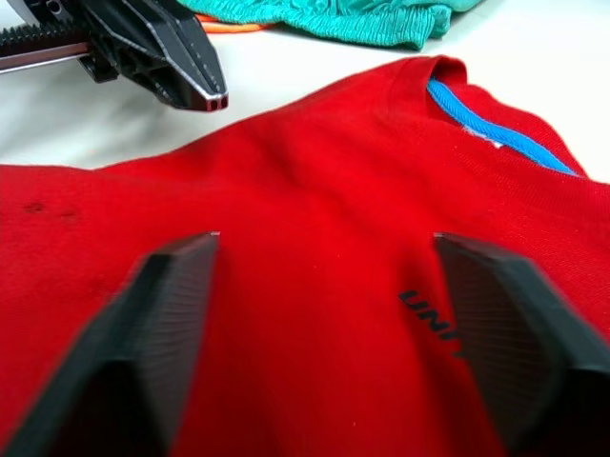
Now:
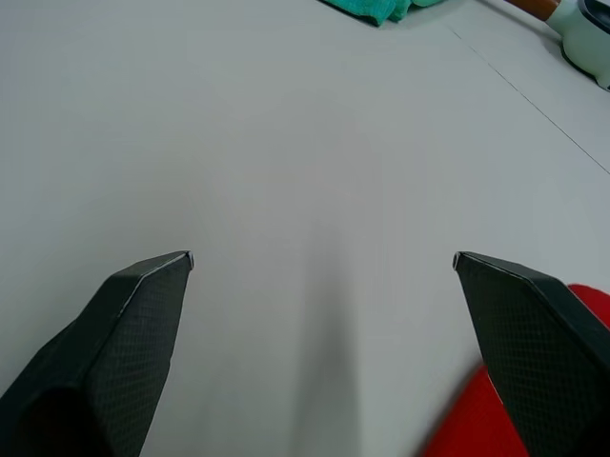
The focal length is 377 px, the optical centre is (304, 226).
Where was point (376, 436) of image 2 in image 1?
out of view
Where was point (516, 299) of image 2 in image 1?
on the gripper
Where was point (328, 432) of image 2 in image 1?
out of view
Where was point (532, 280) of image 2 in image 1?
on the gripper
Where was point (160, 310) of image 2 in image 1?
on the gripper
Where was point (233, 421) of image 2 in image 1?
out of view
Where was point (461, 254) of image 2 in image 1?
on the gripper
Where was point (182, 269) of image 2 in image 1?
on the gripper
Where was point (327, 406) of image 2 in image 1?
out of view
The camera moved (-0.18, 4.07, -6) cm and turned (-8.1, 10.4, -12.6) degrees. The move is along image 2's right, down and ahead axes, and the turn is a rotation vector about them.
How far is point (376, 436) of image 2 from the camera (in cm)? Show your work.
Match in image 1: out of view, so can't triangulate
Depth ≈ 11.2 cm
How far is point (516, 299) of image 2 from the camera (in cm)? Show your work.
Match in image 1: it moves with the camera, so can't triangulate
Depth ≈ 7.3 cm
